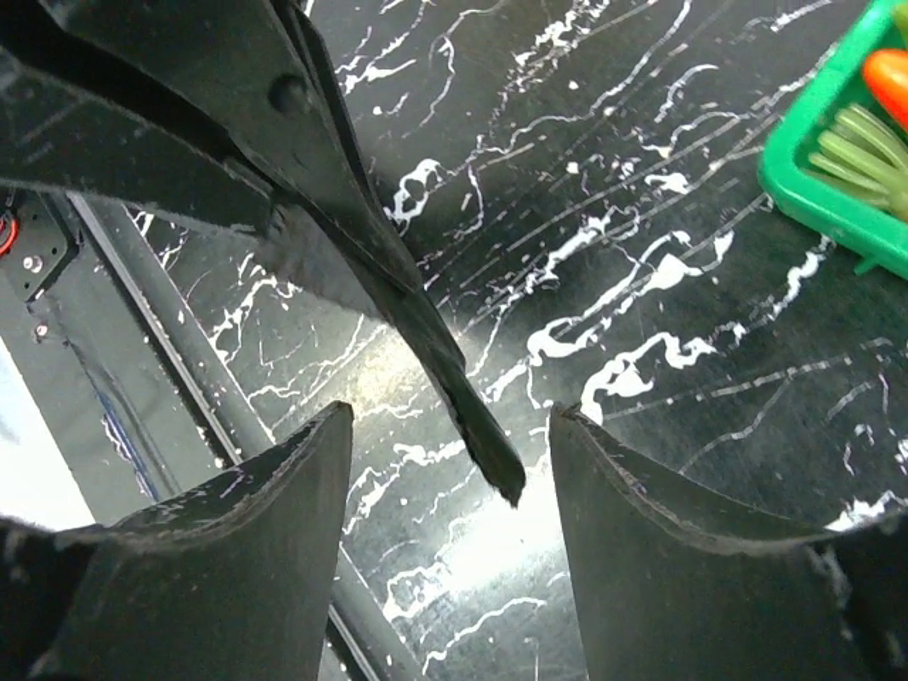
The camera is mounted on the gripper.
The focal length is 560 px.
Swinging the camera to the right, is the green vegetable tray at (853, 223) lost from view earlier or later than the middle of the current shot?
Later

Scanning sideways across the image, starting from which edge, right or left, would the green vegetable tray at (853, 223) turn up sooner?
Right

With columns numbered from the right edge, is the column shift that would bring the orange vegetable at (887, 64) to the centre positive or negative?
Positive

